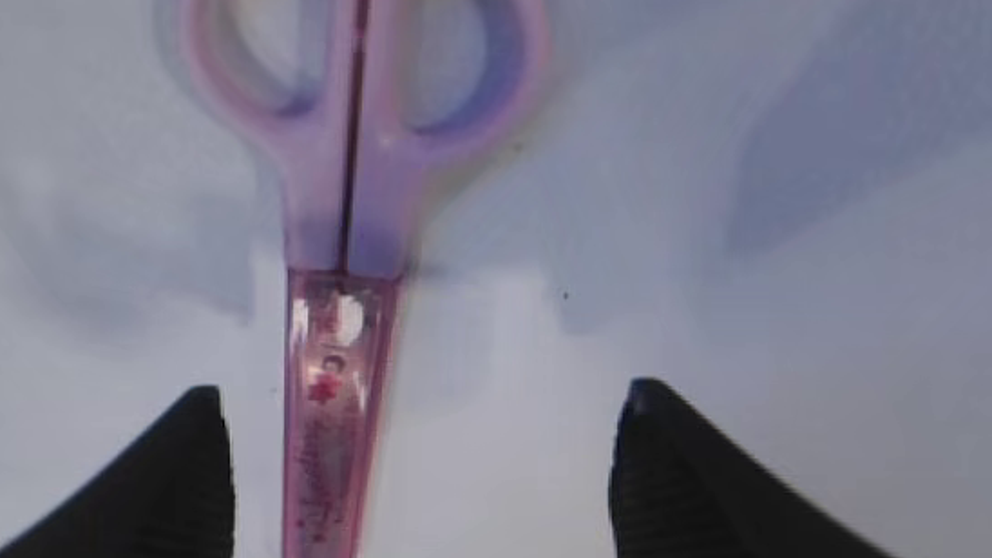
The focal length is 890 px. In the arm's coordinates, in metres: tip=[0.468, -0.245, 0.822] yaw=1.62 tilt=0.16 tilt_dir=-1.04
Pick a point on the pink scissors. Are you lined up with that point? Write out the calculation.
Pink scissors: pixel (348, 209)
Spot straight below the gripper: (440, 284)
Error right in the picture: about -0.014 m
Error up in the picture: about 0.016 m
Picture right, in the arm's axes = (cos(yaw), sin(yaw)) = (cos(1.62), sin(1.62)) = (-0.049, 0.999)
Picture up, in the arm's axes = (-sin(yaw), cos(yaw)) = (-0.999, -0.049)
Move = error right * picture right + error up * picture up = -0.014 * (-0.049, 0.999) + 0.016 * (-0.999, -0.049) = (-0.015, -0.015) m
New position = tip + move = (0.468, -0.245) + (-0.015, -0.015) = (0.453, -0.260) m
Distance to move = sqrt((-0.015)^2 + (-0.015)^2) = 0.021 m
Lined up (within 0.02 m)? 0.021 >= 0.02, so no
